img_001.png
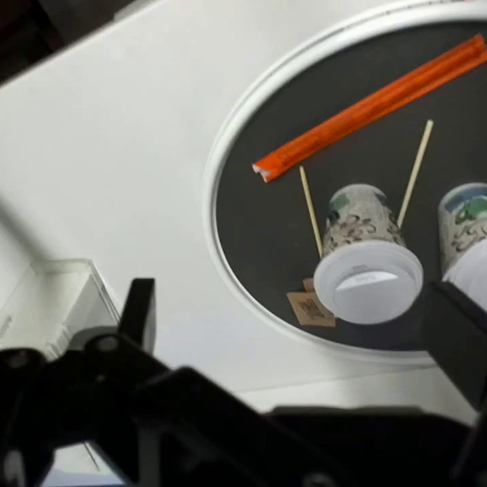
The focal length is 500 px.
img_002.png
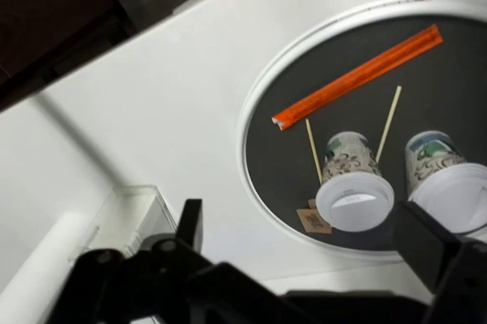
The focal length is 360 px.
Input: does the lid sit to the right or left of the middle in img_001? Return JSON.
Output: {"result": "right"}
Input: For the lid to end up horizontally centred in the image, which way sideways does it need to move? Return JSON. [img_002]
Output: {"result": "left"}
